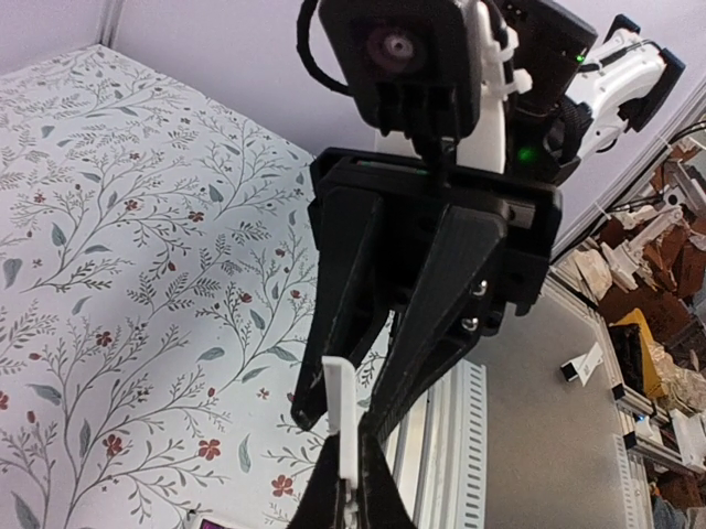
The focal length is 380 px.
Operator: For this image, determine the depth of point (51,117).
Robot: Maybe 37.2cm.
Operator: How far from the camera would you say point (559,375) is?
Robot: About 53.1cm from the camera.
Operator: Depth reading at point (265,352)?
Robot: Close to 32.9cm.
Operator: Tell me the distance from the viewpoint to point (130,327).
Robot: Its depth is about 27.7cm.
